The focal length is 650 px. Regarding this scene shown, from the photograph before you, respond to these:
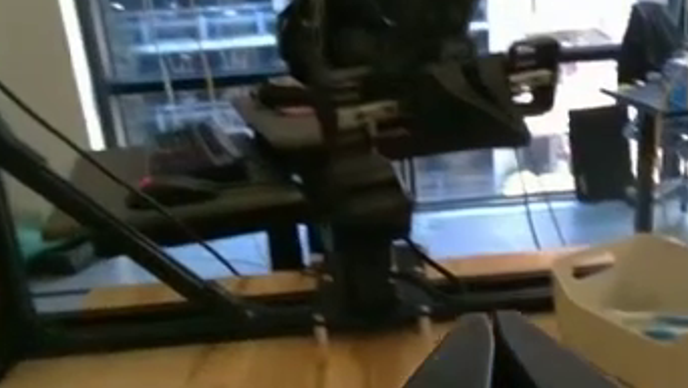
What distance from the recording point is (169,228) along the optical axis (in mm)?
934

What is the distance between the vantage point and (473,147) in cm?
41.2

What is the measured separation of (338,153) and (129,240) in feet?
1.043

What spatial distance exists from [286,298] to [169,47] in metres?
3.294

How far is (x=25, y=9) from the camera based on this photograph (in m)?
3.474

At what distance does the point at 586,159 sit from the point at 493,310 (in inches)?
117.47

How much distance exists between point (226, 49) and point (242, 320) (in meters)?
3.239

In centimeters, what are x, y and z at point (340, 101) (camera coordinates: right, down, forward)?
(0.0, -5.8, 41.6)

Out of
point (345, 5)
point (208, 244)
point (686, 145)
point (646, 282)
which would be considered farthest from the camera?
point (686, 145)

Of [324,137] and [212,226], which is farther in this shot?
[212,226]

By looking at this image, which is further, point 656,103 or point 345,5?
point 656,103

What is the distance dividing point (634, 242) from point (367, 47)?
0.348m

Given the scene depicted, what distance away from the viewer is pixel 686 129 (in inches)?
128.19

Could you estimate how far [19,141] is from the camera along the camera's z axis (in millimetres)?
657

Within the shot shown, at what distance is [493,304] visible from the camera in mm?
675

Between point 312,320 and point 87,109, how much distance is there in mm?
3265

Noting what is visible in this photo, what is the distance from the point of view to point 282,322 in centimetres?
68.6

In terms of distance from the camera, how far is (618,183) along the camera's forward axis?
336.8 centimetres

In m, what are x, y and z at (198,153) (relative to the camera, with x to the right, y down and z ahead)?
(-0.246, -0.068, 1.179)

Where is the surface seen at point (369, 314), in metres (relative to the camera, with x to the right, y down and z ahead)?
(0.028, 0.125, 0.674)

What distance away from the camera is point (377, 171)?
0.650m

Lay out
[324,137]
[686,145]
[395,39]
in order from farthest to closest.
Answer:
[686,145], [395,39], [324,137]

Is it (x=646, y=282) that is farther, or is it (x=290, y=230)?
(x=290, y=230)
